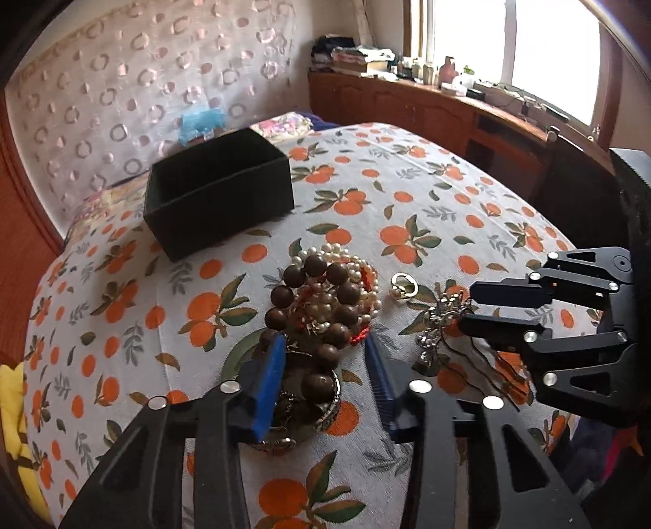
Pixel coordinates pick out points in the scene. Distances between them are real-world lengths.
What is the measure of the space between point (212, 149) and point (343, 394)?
28.4 centimetres

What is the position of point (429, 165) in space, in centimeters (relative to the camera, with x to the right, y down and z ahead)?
(14.1, -15.0, 29.4)

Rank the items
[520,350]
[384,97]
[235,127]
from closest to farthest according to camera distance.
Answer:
[520,350]
[384,97]
[235,127]

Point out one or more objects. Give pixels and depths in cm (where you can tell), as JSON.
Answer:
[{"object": "table", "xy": [407, 212], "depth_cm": 22.9}, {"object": "brown bead bracelet", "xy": [321, 326]}]

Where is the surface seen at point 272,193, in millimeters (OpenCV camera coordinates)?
(-45, -72, 205)

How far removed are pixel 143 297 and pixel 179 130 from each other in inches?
77.64

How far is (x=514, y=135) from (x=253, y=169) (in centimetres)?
122.2

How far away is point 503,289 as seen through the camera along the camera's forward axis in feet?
0.431

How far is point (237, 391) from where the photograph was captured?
0.232 feet

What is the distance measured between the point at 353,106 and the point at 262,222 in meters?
1.775

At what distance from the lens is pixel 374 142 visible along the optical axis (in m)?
0.340

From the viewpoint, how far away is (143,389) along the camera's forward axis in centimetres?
12.7

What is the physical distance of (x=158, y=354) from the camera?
0.144 metres

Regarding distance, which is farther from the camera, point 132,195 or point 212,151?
point 132,195

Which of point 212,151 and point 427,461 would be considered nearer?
point 427,461

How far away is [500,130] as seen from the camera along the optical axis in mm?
803

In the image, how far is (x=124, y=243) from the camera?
0.727 ft

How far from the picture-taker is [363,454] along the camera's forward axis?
0.355ft
